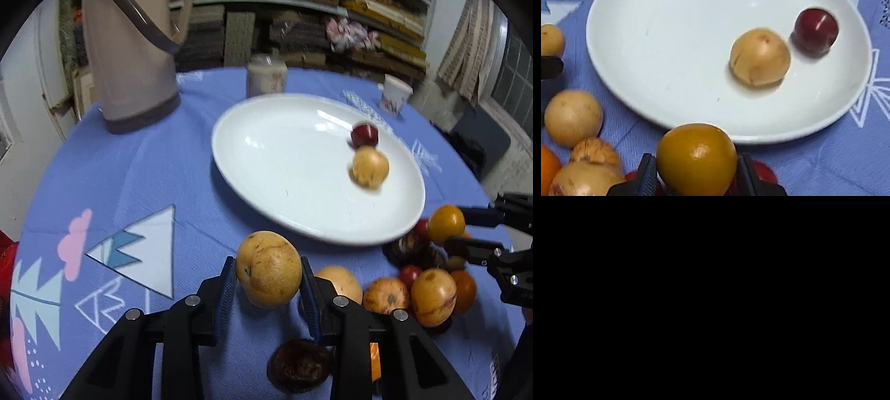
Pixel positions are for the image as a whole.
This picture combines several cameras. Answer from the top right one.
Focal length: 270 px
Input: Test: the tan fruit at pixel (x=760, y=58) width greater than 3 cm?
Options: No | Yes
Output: Yes
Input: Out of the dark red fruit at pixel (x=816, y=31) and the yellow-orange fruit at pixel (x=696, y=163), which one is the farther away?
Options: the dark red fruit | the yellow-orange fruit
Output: the dark red fruit
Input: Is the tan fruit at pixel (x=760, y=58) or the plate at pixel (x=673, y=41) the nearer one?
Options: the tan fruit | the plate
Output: the tan fruit
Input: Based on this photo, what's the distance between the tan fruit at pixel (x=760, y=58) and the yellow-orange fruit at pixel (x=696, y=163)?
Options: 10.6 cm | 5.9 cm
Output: 10.6 cm
